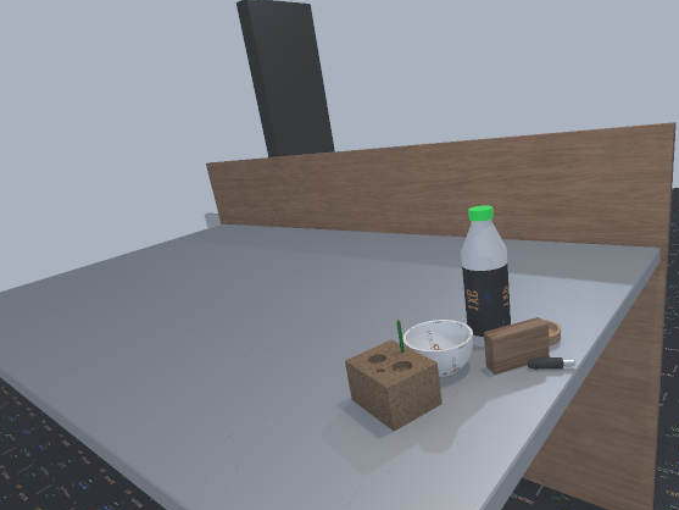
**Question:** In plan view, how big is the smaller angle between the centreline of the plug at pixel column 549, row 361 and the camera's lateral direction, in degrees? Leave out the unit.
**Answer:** 16

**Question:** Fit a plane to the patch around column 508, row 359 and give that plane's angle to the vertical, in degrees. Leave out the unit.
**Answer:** 0

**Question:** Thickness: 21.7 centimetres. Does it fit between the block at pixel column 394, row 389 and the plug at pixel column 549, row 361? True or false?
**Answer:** false

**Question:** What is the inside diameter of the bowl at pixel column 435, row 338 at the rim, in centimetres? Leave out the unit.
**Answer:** 7.9

